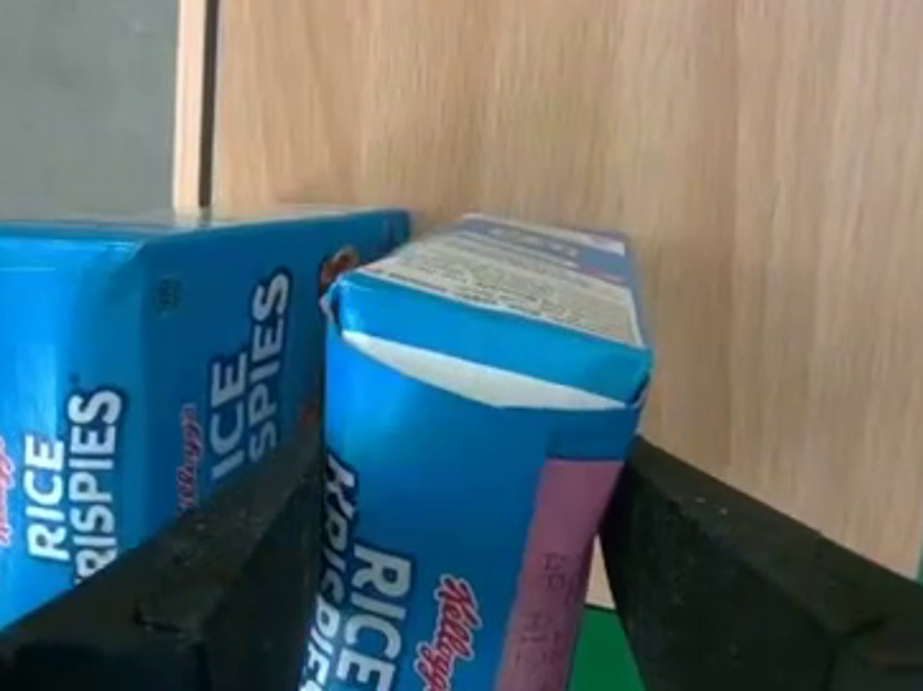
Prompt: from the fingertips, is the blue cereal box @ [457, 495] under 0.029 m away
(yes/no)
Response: Yes.

